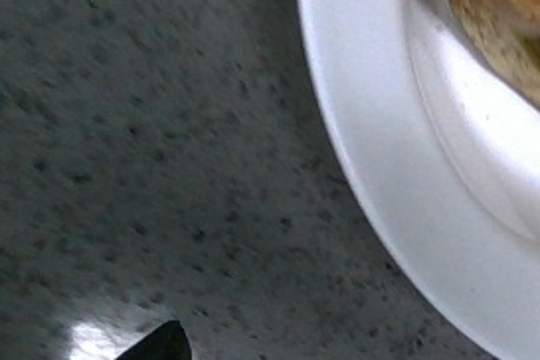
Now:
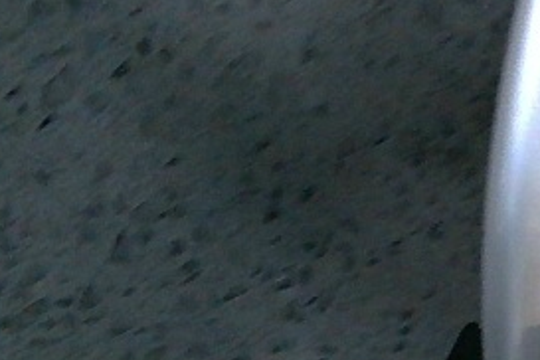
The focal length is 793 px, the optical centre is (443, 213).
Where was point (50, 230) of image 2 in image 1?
[205, 83]
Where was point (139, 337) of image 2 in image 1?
[258, 146]
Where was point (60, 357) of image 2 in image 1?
[220, 156]
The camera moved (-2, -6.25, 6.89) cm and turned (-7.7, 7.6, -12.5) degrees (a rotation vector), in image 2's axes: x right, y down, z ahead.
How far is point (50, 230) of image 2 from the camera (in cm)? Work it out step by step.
Match in image 1: (205, 83)
Lens distortion: small
Corrected for the turn = (205, 83) rotated by (7.7, -7.6, 12.5) degrees = (124, -104)
Shift in y = -104 - 230 = -334 px
Pixels from centre = -104 - 213 = -317 px
Depth = (focal length * move down - pixels from centre * move ahead) / shift = (793 * (-6.25) - (-317) * 6.89) / (-334) = (-4956.25 - (-2184.13)) / (-334) = -2772.12 / (-334) = 8.3 cm
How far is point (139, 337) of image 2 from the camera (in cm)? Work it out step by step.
Match in image 1: (258, 146)
Lens distortion: small
Corrected for the turn = (258, 146) rotated by (7.7, -7.6, 12.5) degrees = (170, -21)
Shift in y = -21 - 337 = -358 px
Pixels from centre = -21 - 213 = -234 px
Depth = (focal length * move down - pixels from centre * move ahead) / shift = (793 * (-6.25) - (-234) * 6.89) / (-358) = (-4956.25 - (-1612.26)) / (-358) = -3343.99 / (-358) = 9.3 cm
